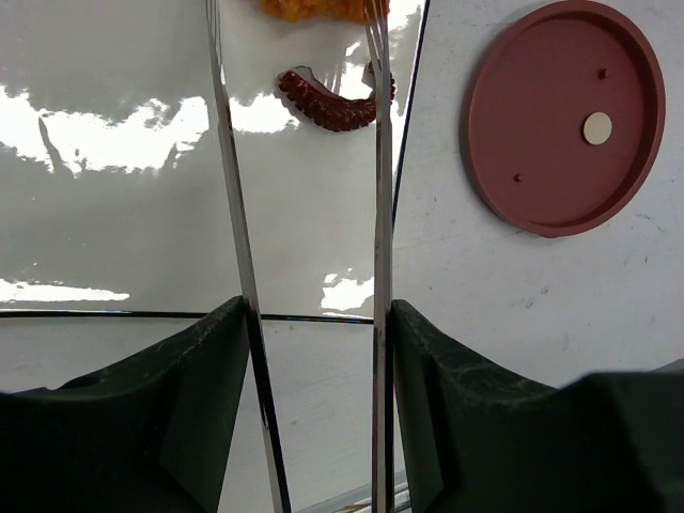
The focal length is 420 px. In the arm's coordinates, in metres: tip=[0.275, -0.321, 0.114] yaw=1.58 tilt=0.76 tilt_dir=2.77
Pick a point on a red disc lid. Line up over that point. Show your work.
Red disc lid: pixel (563, 120)
Going straight down, the gripper lands at: (271, 261)
Error right in the picture ≈ 0.196 m
Error up in the picture ≈ 0.084 m
Picture right, in the arm's axes = (cos(yaw), sin(yaw)) = (cos(1.58), sin(1.58)) = (-0.009, 1.000)
Picture up, in the arm's axes = (-sin(yaw), cos(yaw)) = (-1.000, -0.009)
Move = error right × picture right + error up × picture up = 0.196 × (-0.009, 1.000) + 0.084 × (-1.000, -0.009) = (-0.086, 0.195) m
Goal = tip + move = (0.275, -0.321) + (-0.086, 0.195) = (0.189, -0.126) m
Distance to move = √((-0.086)² + 0.195²) = 0.213 m
Lined up to begin with (within 0.02 m)? 0.213 ≥ 0.02, so no
